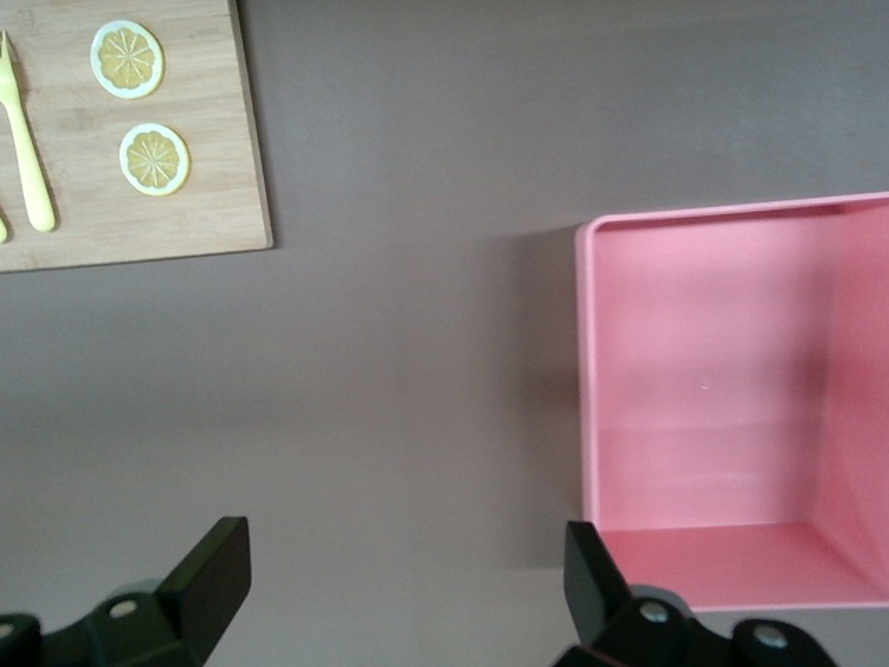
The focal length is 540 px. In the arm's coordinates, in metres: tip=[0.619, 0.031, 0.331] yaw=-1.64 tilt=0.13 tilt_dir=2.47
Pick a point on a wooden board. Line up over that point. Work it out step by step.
Wooden board: at (109, 223)
Going straight down, the gripper lands at: (458, 322)
Error right in the picture ≈ -0.305 m
Error up in the picture ≈ 0.094 m
Picture right, in the arm's axes = (cos(yaw), sin(yaw)) = (cos(-1.64), sin(-1.64)) = (-0.069, -0.998)
Picture up, in the arm's axes = (-sin(yaw), cos(yaw)) = (0.998, -0.069)
Move = error right × picture right + error up × picture up = -0.305 × (-0.069, -0.998) + 0.094 × (0.998, -0.069) = (0.115, 0.298) m
Target = tip + move = (0.619, 0.031) + (0.115, 0.298) = (0.734, 0.329) m
Distance to move = √(0.115² + 0.298²) = 0.319 m
Already lined up (within 0.02 m)? 0.319 ≥ 0.02, so no
